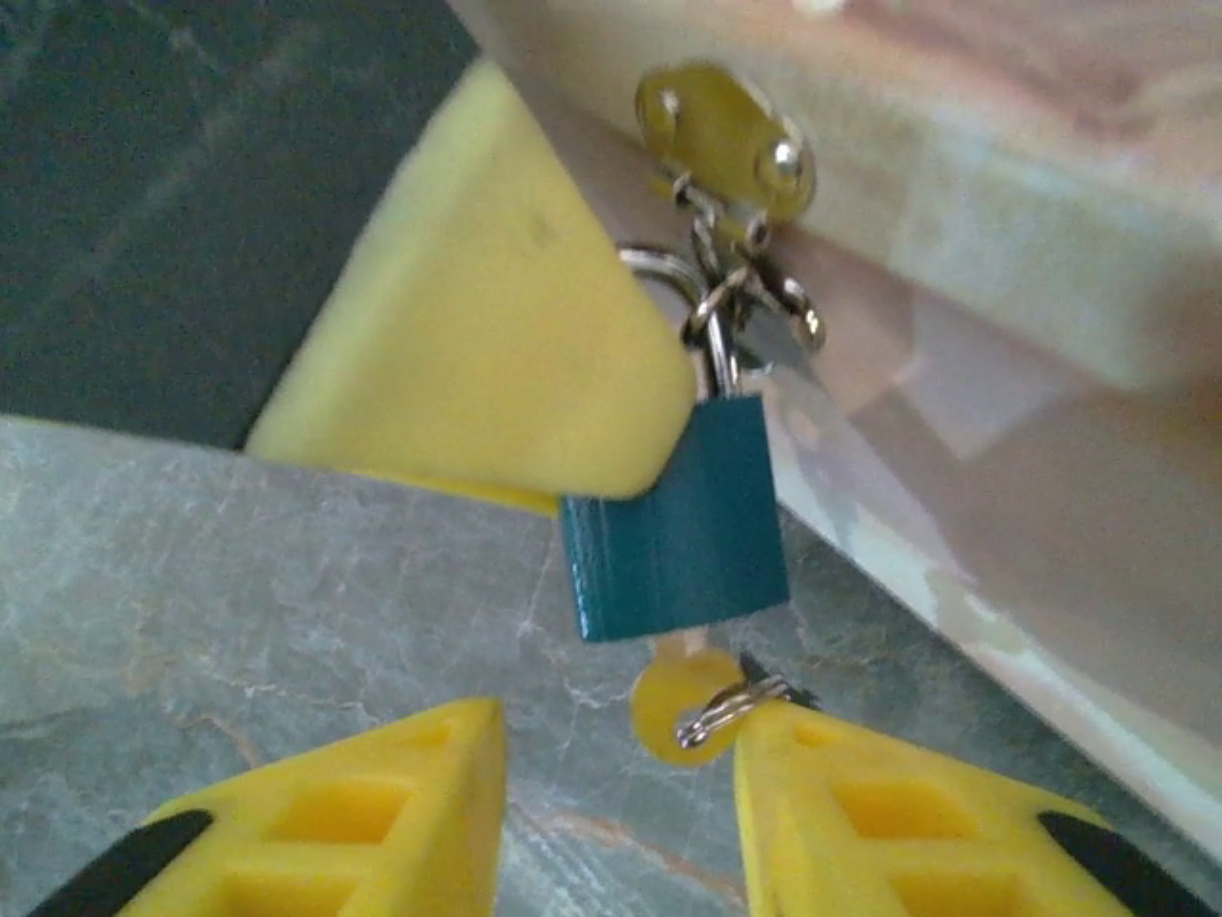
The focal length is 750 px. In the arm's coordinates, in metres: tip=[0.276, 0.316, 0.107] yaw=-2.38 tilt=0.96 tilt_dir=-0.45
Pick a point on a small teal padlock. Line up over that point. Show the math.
Small teal padlock: at (678, 535)
Going straight down, the gripper lands at: (623, 733)
Error right in the picture ≈ 0.015 m
Error up in the picture ≈ 0.019 m
Picture right, in the arm's axes = (cos(yaw), sin(yaw)) = (cos(-2.38), sin(-2.38)) = (-0.724, -0.690)
Picture up, in the arm's axes = (-sin(yaw), cos(yaw)) = (0.690, -0.724)
Move = error right × picture right + error up × picture up = 0.015 × (-0.724, -0.690) + 0.019 × (0.690, -0.724) = (0.002, -0.024) m
Target = tip + move = (0.276, 0.316) + (0.002, -0.024) = (0.278, 0.292) m
Distance to move = √(0.002² + (-0.024)²) = 0.024 m
Lined up before the move (within 0.02 m)? 0.024 ≥ 0.02, so no
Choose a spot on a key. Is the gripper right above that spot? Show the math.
Key: at (688, 703)
Going straight down, the gripper lands at: (623, 733)
Error right in the picture ≈ 0.009 m
Error up in the picture ≈ 0.002 m
Picture right, in the arm's axes = (cos(yaw), sin(yaw)) = (cos(-2.38), sin(-2.38)) = (-0.724, -0.690)
Picture up, in the arm's axes = (-sin(yaw), cos(yaw)) = (0.690, -0.724)
Move = error right × picture right + error up × picture up = 0.009 × (-0.724, -0.690) + 0.002 × (0.690, -0.724) = (-0.005, -0.008) m
Target = tip + move = (0.276, 0.316) + (-0.005, -0.008) = (0.271, 0.308) m
Distance to move = √((-0.005)² + (-0.008)²) = 0.009 m
Lined up (within 0.02 m)? 0.009 < 0.02, so yes
